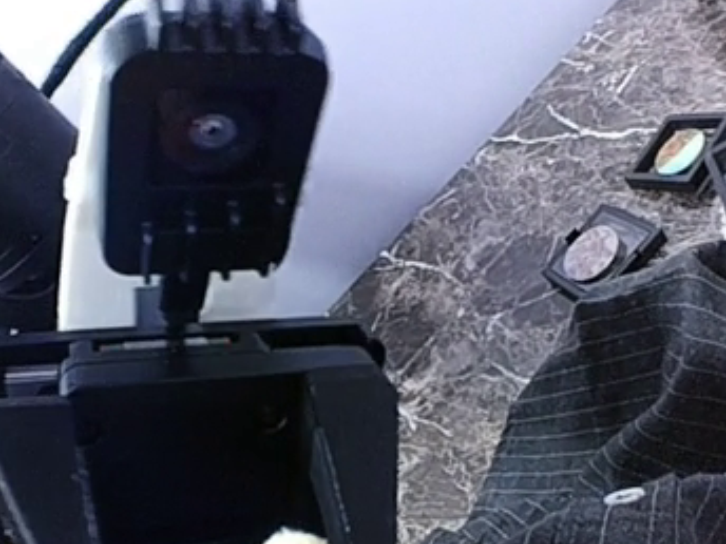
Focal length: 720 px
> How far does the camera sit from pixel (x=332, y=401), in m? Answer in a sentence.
The z-distance from the camera to pixel (x=332, y=401) is 0.144 m.
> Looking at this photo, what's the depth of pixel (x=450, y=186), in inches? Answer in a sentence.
The z-distance from the camera to pixel (x=450, y=186) is 28.2 in.
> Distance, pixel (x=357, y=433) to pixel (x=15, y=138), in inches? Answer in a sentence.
The estimated distance from pixel (x=15, y=138) to pixel (x=357, y=433) is 4.9 in.
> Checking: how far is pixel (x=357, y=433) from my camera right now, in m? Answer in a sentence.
Seen from the camera, pixel (x=357, y=433) lies at a depth of 0.140 m.
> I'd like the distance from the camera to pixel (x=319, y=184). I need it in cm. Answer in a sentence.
Pixel (x=319, y=184) is at a depth of 70.6 cm.
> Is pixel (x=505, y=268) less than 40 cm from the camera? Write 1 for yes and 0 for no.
0
